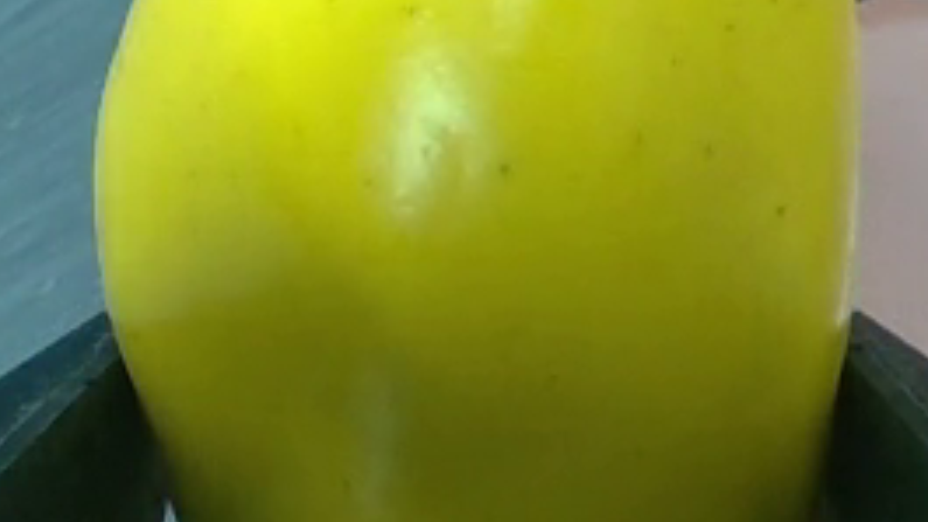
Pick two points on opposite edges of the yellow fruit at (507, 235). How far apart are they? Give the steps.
Real size ≈ 6.5 cm
Opposite edges: (101, 220), (849, 248)
Size in the image = sqrt((849 - 101)^2 + (248 - 220)^2) = 749 px
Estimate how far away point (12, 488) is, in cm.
9.9
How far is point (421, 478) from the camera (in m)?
0.107
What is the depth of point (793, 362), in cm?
11.4
